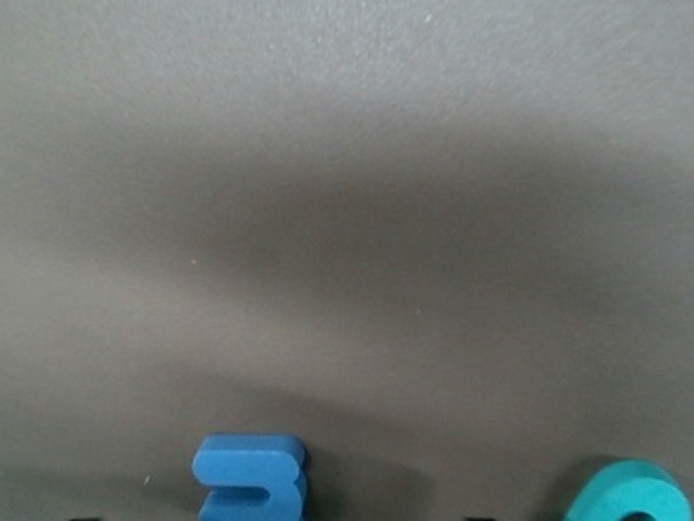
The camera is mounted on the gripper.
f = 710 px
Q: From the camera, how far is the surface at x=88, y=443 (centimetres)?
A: 16.3 centimetres
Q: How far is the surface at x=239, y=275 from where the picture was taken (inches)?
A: 5.9 inches
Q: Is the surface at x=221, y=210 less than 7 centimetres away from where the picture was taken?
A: no
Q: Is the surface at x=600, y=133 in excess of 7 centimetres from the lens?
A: yes
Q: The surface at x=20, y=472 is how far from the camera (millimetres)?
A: 166 millimetres
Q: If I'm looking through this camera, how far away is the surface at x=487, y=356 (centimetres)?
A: 15.1 centimetres
